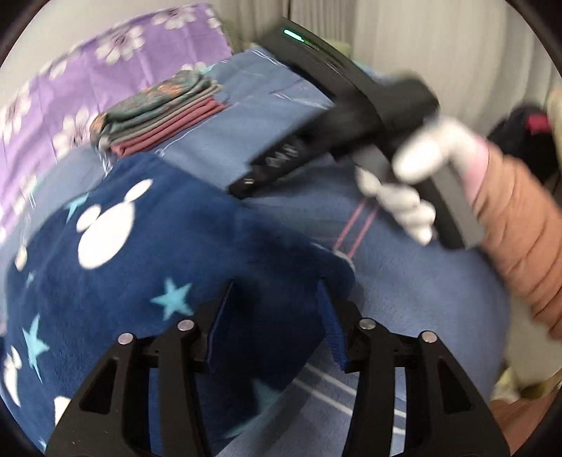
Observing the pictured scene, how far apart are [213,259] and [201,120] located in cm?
27.2

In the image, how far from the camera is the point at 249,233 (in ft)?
0.45

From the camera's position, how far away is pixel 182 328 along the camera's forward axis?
0.221 ft

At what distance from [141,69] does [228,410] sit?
107.7cm

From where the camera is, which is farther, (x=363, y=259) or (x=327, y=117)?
(x=363, y=259)

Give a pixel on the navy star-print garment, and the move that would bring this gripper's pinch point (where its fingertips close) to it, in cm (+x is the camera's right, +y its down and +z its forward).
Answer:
[141, 246], offset (-9.5, -2.3, -0.2)

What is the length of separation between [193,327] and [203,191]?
0.365 feet

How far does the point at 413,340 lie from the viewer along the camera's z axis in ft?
0.21

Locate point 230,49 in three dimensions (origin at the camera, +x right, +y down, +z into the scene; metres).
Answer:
(-0.248, -0.930, 0.807)

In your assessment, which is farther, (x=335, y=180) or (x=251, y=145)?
(x=251, y=145)

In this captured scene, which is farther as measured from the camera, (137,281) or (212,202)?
(212,202)

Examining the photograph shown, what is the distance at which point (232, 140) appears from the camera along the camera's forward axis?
10.11 inches

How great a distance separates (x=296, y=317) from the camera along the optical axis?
0.11 m

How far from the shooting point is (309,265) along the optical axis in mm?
126

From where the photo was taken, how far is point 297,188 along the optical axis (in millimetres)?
186

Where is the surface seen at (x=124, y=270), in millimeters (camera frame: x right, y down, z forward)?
(-105, 28, 118)

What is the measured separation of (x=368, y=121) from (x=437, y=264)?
0.467ft

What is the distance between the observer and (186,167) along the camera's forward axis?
23.4 centimetres
